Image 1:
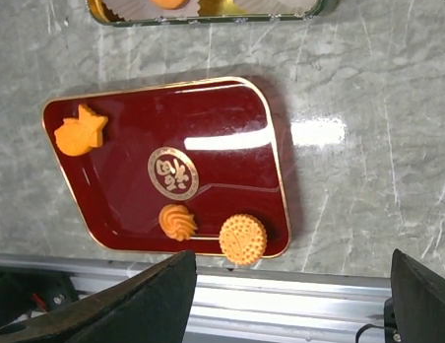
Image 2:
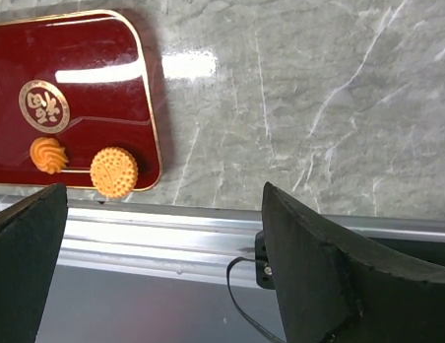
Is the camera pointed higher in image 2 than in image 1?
no

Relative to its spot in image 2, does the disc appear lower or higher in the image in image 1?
lower

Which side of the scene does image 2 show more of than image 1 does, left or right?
right

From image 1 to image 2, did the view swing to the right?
yes

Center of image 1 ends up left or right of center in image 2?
left

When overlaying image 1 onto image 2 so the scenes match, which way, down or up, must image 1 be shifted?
up

